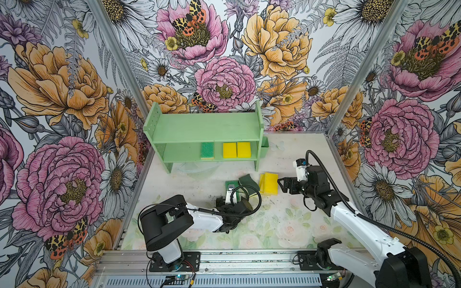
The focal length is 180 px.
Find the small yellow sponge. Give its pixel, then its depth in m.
(229, 149), 0.951 m
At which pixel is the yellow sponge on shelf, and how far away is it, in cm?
(244, 148), 95.6 cm
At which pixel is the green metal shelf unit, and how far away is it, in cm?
(172, 143), 101.3 cm
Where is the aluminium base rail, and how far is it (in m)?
(261, 265), 0.746 m
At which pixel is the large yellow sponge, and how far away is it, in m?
(268, 186), 0.916 m
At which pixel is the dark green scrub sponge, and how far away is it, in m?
(246, 178), 0.962 m
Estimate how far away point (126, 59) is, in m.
0.909
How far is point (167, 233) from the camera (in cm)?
44.5
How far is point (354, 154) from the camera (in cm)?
104.4
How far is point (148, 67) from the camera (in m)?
0.947
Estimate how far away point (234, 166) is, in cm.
107.1
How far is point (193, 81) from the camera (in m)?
1.009
